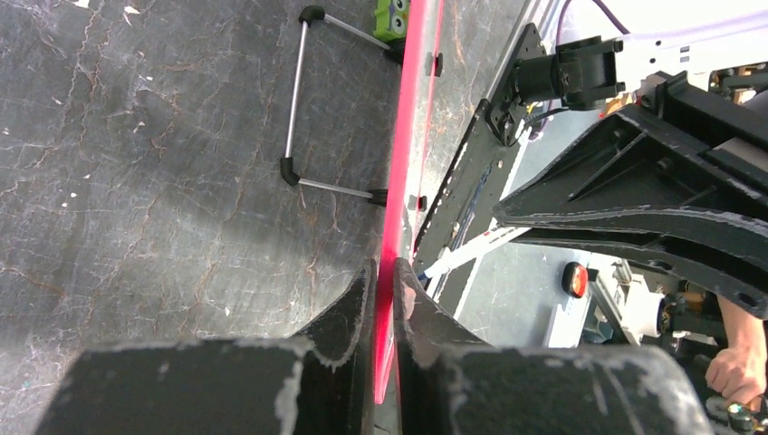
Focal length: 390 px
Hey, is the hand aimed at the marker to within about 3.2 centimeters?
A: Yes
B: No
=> B
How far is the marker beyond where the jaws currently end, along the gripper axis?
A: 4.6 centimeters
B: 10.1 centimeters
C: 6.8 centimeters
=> A
